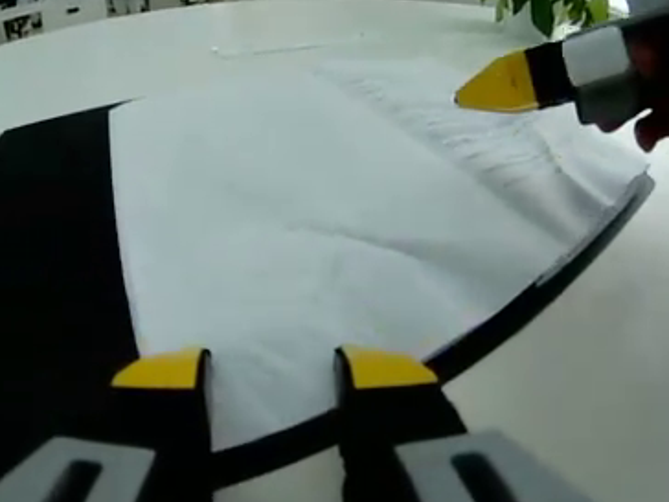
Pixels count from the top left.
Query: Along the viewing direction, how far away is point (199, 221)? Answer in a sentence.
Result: Looking through the camera, point (199, 221) is about 178 millimetres away.
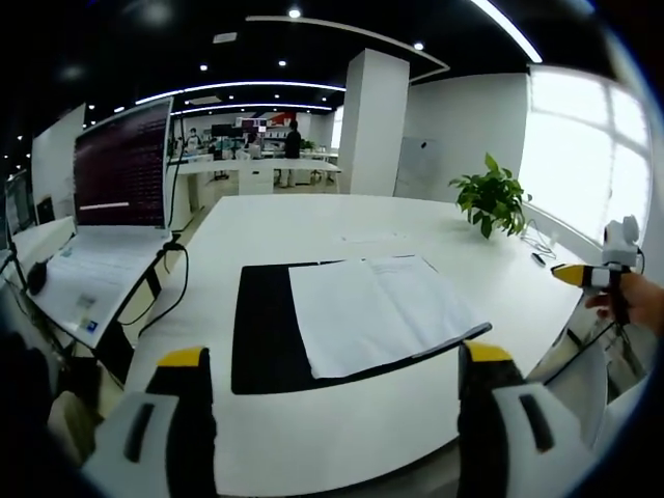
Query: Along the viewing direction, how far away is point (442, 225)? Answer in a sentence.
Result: Looking through the camera, point (442, 225) is about 928 millimetres away.
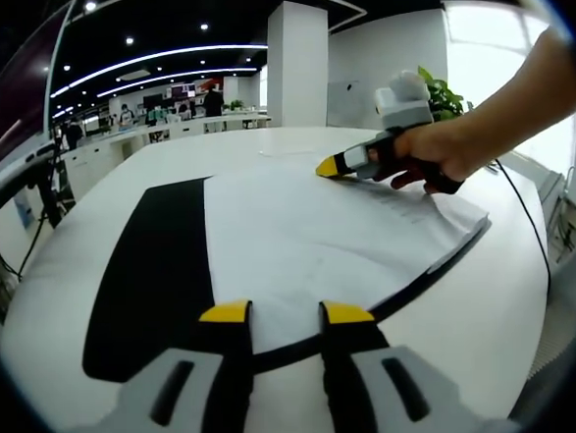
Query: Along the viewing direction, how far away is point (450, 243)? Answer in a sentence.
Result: Looking through the camera, point (450, 243) is about 158 millimetres away.
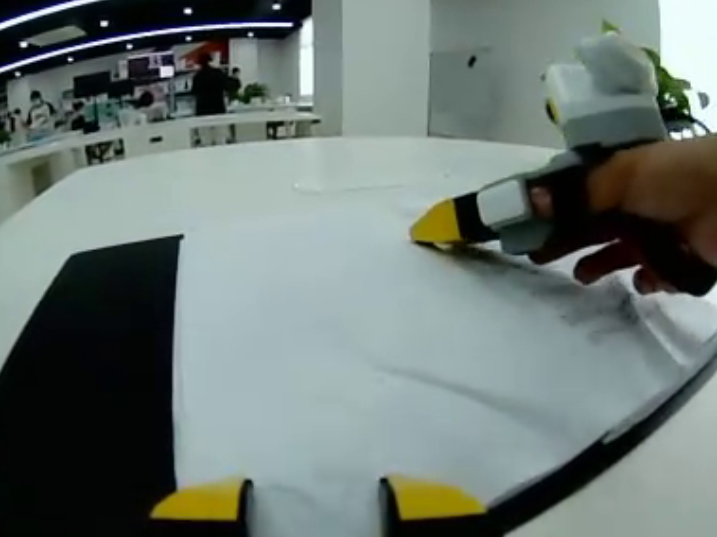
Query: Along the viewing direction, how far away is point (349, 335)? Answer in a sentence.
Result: Looking through the camera, point (349, 335) is about 194 millimetres away.
